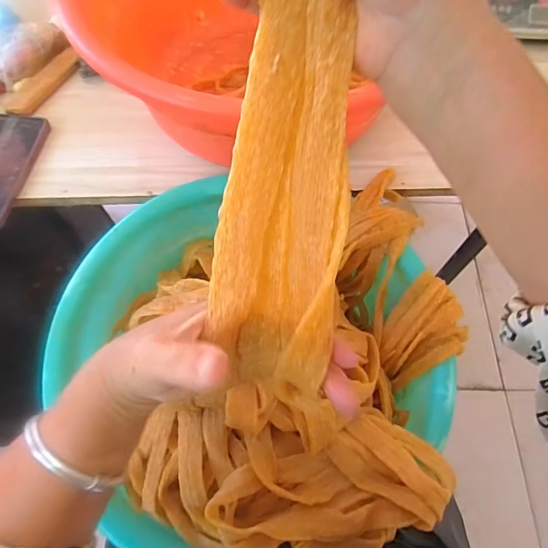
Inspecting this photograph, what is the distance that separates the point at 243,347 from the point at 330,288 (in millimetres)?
69

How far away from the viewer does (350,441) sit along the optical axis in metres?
0.422

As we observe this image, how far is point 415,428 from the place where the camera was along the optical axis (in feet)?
1.554

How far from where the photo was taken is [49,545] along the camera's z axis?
0.273 m

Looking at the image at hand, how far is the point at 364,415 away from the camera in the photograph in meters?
0.451

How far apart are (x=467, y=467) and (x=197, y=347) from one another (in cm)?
95.5

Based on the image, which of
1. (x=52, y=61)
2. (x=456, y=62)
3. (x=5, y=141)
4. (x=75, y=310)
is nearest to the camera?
(x=456, y=62)

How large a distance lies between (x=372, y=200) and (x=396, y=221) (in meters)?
0.038

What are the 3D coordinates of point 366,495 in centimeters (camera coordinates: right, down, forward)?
(8.8, 20.8, 41.2)

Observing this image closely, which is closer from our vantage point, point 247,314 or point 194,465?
point 247,314

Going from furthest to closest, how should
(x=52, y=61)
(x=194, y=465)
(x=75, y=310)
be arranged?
(x=52, y=61) → (x=75, y=310) → (x=194, y=465)

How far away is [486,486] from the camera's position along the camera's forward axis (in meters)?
0.912

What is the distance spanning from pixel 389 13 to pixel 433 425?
40.1 cm

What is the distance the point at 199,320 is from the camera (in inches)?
9.59

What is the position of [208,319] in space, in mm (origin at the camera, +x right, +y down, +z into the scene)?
(-35, 25, 241)

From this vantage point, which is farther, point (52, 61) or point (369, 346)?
point (52, 61)

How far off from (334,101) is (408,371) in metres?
0.368

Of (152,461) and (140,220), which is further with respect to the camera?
(140,220)

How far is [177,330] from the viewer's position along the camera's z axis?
24.1 cm

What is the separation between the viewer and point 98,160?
581 millimetres

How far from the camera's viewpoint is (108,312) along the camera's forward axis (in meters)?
0.534

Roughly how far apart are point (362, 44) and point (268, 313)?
0.145 meters

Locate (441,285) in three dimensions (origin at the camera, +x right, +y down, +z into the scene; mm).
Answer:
(188, 13, 479)
